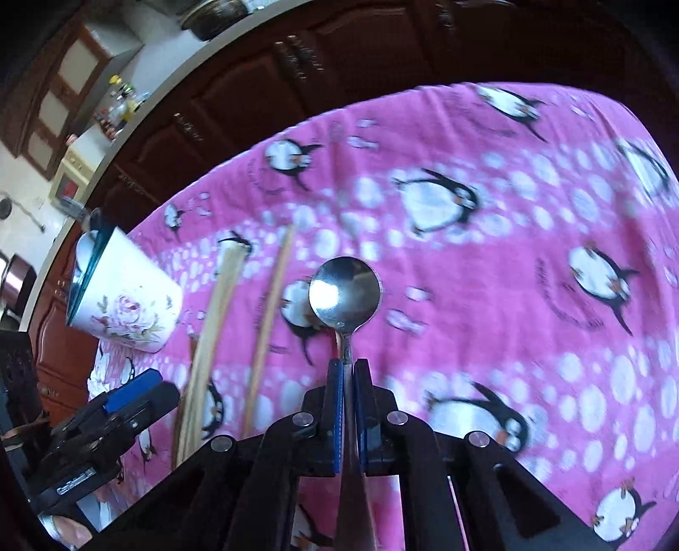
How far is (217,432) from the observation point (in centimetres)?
15.9

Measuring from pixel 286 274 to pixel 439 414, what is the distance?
0.143 meters

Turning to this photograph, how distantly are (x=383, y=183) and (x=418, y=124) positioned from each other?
57 millimetres

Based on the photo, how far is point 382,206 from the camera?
6.89 inches

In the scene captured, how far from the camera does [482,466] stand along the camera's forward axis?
5.4cm

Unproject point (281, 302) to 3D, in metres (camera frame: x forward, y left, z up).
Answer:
(0.185, 0.044, -0.001)

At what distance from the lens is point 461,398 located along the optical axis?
109 millimetres

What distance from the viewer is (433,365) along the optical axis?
0.123 m

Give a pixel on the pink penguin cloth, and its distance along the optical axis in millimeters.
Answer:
(531, 254), 122 millimeters

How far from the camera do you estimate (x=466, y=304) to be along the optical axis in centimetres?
13.0

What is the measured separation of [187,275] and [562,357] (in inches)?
13.43

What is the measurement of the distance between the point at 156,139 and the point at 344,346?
1005 mm

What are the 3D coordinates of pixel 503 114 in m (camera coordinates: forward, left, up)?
(0.127, -0.118, 0.137)

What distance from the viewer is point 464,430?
101 mm

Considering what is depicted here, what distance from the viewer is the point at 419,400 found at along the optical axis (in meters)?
0.117

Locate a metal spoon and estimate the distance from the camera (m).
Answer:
(345, 293), 0.147 m

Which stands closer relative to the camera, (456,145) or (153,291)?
(456,145)

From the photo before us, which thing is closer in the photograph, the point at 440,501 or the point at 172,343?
the point at 440,501

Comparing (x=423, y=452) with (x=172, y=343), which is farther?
(x=172, y=343)
